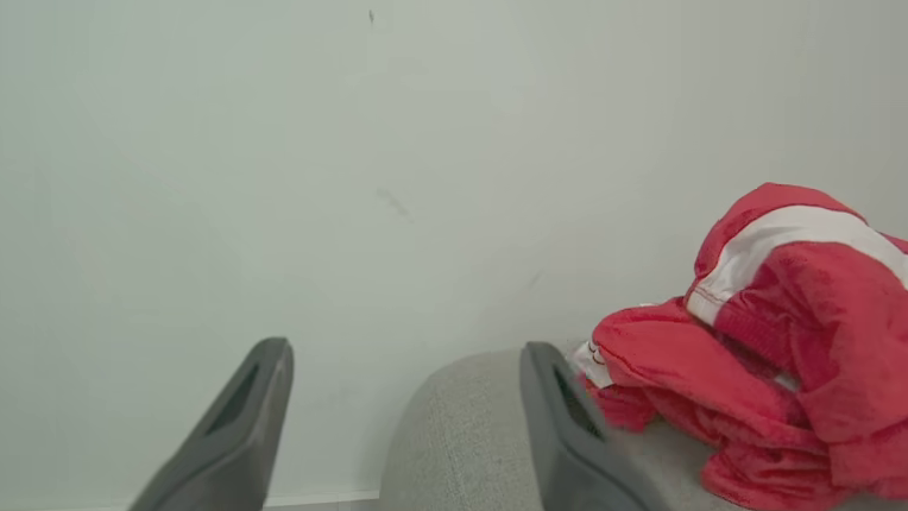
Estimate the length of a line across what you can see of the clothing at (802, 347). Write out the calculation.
True size ≈ 16.1 cm
Opposite edges: (725, 497), (866, 223)
Size in pixels = √((866 − 725)² + (497 − 223)²) = 308 px
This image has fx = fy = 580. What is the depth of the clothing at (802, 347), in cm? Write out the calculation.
Depth = focal length × true size ÷ size in pixels = 580 × 16.1 ÷ 308 = 30.3 cm
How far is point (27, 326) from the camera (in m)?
0.581
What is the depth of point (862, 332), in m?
0.261
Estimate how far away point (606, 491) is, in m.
0.076
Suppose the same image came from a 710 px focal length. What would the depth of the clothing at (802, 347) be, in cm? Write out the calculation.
Depth = focal length × true size ÷ size in pixels = 710 × 16.1 ÷ 308 = 37.1 cm
